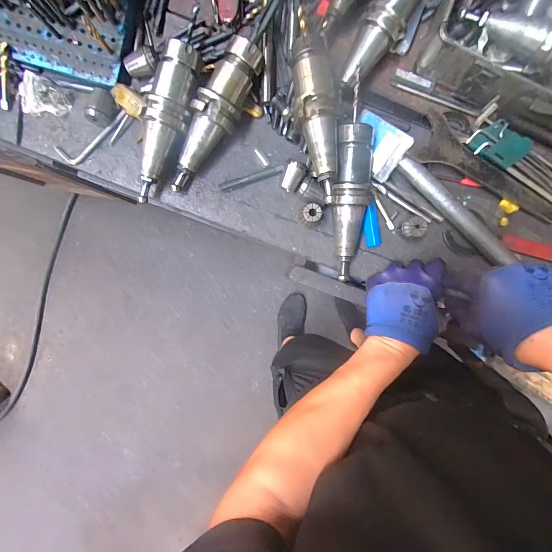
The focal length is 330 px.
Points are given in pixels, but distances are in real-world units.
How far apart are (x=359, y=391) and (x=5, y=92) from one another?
58.1 centimetres

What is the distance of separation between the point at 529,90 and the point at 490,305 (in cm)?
26.7

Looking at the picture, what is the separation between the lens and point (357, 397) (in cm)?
36.7

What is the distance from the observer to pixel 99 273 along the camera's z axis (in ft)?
4.088

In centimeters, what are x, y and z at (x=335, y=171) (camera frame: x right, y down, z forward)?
(7.2, -12.6, 39.7)

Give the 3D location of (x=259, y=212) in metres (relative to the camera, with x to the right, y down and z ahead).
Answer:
(-0.023, -0.089, 0.464)

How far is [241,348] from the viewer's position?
1.289 meters

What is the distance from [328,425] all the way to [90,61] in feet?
1.721

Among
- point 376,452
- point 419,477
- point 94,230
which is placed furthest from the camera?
point 94,230

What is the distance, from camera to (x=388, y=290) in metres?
0.425

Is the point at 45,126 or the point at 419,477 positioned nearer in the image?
the point at 419,477

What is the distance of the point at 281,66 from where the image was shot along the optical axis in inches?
17.33

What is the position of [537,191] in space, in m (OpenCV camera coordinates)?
(0.362, -0.117, 0.453)

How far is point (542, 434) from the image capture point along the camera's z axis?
35.5 centimetres

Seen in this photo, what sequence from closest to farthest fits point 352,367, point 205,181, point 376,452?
point 376,452, point 352,367, point 205,181

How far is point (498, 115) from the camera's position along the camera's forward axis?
43.9 cm

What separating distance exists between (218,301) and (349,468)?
1.029 m

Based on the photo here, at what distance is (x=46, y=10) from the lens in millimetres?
384

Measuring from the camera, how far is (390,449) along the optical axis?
294 millimetres

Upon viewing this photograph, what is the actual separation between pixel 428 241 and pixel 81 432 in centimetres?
145.0

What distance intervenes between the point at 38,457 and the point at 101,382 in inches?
16.46

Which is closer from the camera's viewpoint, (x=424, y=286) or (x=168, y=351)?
(x=424, y=286)
